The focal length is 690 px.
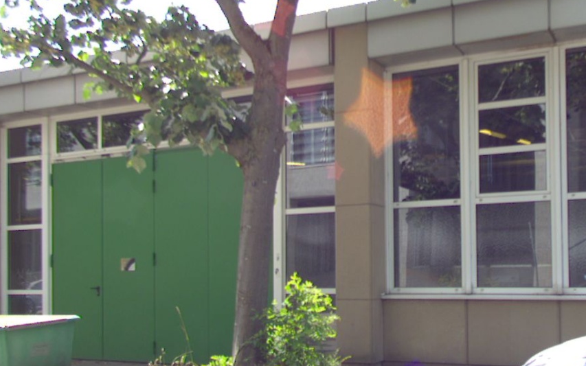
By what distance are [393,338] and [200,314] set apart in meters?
3.31

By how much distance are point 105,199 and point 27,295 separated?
8.01 feet

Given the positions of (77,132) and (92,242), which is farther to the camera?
(77,132)

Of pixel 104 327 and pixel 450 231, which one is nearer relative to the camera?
pixel 450 231

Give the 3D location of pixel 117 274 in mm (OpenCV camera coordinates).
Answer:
(-2894, 1503, 11738)

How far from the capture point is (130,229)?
1174 centimetres

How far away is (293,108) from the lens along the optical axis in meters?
7.06

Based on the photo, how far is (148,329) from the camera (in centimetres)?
1127

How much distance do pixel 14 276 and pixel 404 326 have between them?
8.15 metres

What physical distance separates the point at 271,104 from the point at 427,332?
3890 millimetres

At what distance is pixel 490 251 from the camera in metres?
8.61

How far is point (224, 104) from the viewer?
6401mm

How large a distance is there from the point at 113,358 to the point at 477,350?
20.4 feet

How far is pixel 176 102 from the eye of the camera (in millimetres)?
6416

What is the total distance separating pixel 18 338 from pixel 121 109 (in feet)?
15.9

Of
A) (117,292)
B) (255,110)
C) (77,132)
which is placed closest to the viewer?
(255,110)

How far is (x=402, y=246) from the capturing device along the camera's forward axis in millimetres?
9378

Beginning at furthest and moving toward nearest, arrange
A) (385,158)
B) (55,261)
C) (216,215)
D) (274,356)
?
(55,261)
(216,215)
(385,158)
(274,356)

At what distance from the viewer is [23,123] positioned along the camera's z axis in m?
13.2

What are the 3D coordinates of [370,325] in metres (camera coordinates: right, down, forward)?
(1.01, 1.81, 8.79)

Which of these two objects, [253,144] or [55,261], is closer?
[253,144]

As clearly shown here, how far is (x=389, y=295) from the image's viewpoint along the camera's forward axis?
919 cm

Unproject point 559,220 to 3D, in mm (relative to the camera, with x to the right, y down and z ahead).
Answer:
(3275, 428, 8131)
